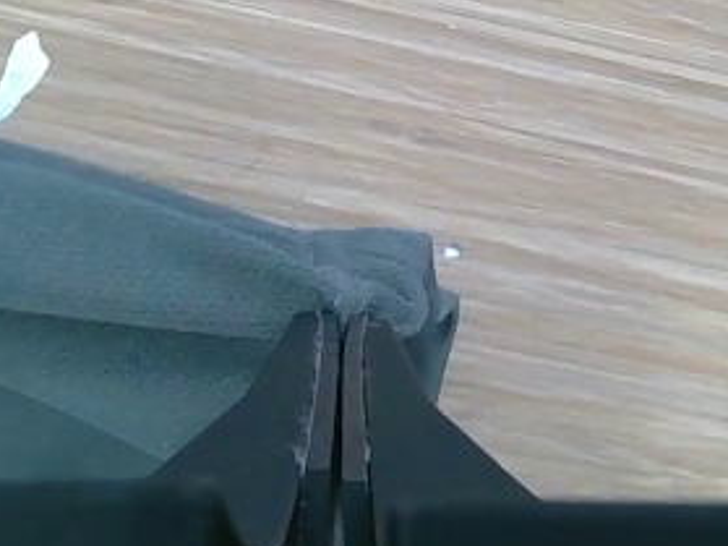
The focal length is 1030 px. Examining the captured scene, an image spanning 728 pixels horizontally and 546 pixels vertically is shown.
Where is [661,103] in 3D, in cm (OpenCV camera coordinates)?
(8.1, -4.6, 27.7)

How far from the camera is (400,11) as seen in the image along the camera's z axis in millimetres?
278

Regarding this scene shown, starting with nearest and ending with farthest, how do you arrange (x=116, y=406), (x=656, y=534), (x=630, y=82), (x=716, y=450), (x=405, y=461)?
1. (x=656, y=534)
2. (x=405, y=461)
3. (x=116, y=406)
4. (x=716, y=450)
5. (x=630, y=82)

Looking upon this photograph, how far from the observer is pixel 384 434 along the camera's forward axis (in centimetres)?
9.8

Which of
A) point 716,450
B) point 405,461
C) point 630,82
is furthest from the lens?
point 630,82

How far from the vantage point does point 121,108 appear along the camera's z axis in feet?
0.837

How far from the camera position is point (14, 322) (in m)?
0.209

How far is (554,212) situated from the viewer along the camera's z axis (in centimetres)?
25.9

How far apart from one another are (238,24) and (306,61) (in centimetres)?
2.1

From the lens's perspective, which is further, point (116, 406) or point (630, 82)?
point (630, 82)

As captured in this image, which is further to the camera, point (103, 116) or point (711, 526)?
point (103, 116)

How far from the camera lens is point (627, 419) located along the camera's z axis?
240 millimetres

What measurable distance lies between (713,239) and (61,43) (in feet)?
0.574

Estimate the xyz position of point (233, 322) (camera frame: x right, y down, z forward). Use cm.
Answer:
(-2.5, 0.9, 19.6)

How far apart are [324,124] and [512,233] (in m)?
0.055

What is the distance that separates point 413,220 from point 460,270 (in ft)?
0.056

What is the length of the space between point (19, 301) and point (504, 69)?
142 millimetres

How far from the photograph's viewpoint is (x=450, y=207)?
256mm

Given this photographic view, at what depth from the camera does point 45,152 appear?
0.246 m

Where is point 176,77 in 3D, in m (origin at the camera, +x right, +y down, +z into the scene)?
(-0.048, -0.050, 0.261)

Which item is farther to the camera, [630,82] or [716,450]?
[630,82]

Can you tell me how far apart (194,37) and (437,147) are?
0.070 m

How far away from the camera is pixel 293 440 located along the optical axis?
0.098m
